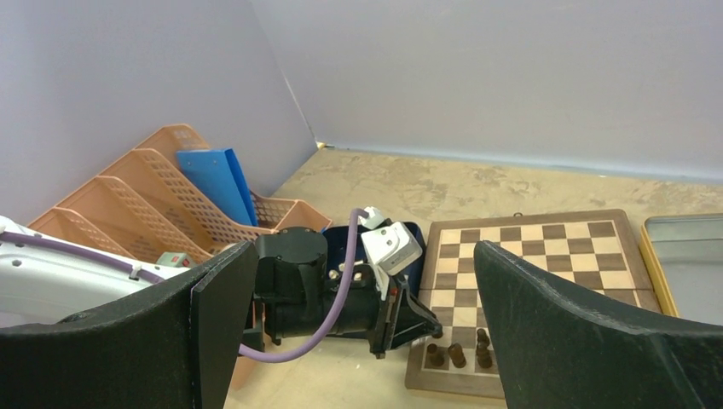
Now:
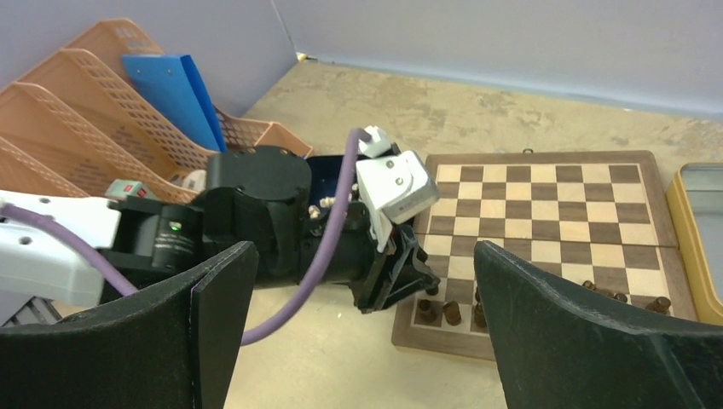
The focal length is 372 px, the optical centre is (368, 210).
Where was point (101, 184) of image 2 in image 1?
[149, 257]
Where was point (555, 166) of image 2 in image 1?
[541, 226]
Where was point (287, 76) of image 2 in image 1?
[309, 162]
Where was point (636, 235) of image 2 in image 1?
[615, 281]
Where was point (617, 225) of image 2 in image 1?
[598, 273]
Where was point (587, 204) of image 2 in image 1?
[571, 256]
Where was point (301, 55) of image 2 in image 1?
[320, 144]
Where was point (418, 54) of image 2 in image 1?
[420, 139]
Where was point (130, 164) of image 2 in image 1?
[176, 239]
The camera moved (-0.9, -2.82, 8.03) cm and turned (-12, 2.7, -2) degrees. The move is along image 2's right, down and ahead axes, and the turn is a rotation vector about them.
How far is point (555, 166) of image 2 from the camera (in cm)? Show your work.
Match in image 1: (541, 226)
Lens distortion: small
With the camera's turn undone = (541, 226) rotated by (12, -2.7, 2) degrees = (523, 154)
Shift in x = 523 - 555 = -32 px
Pixels from centre = 523 - 368 = 155 px
Depth = (focal length * move right - pixels from centre * move ahead) / shift = (372 * (-0.9) - 155 * 8.03) / (-32) = (-334.8 - 1244.65) / (-32) = -1579.45 / (-32) = 49.4 cm
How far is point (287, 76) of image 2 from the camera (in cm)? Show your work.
Match in image 1: (309, 162)
Lens distortion: small
With the camera's turn undone = (309, 162) rotated by (12, -2.7, 2) degrees = (290, 76)
Shift in x = 290 - 287 = 3 px, too small to triangulate
Depth by eye ≈ 86.5 cm
